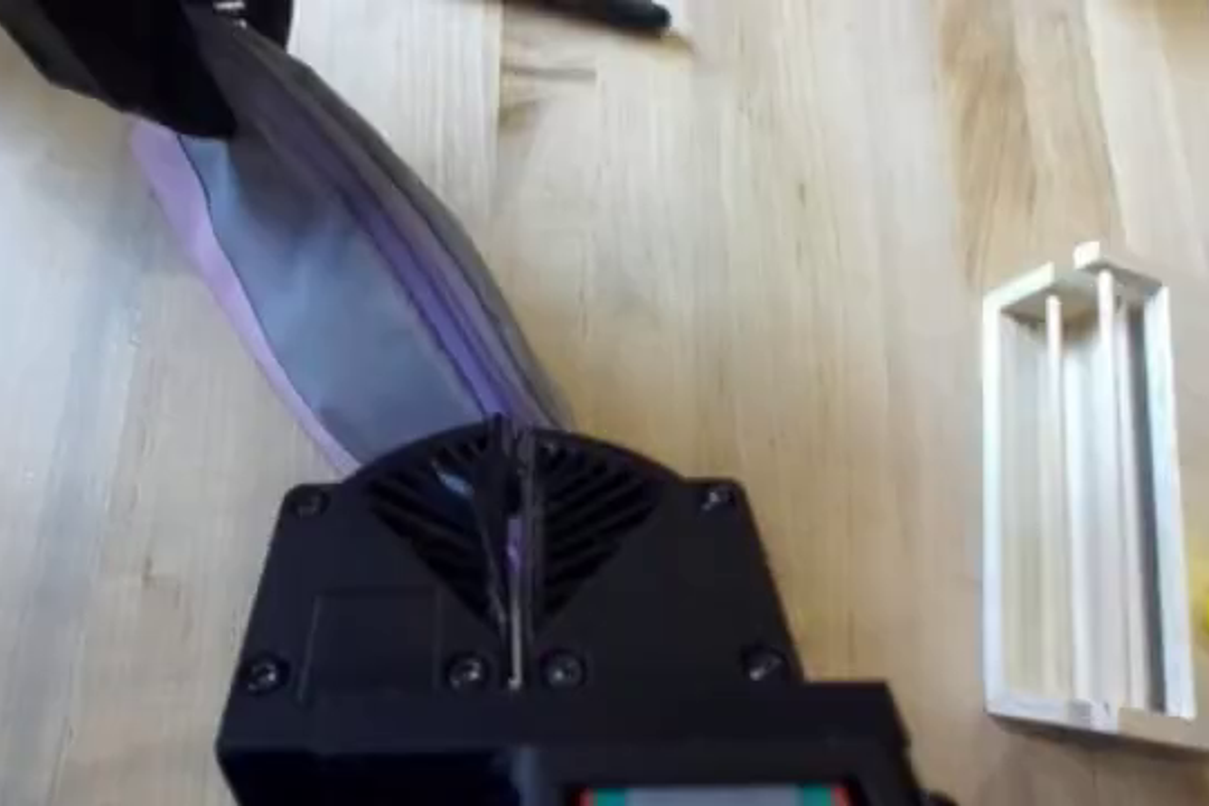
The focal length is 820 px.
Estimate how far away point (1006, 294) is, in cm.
37.5
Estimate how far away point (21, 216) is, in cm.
32.5
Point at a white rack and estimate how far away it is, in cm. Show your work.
Position in the image: (1095, 484)
Edges: (1058, 267), (1097, 731)
Size in the image = sqrt((1097 - 1058)**2 + (731 - 267)**2) = 466 px
Real size ~ 18.3 cm
Distance = focal length * real size / size in the image = 820 * 18.3 / 466 = 32.2 cm
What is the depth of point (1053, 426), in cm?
36.2
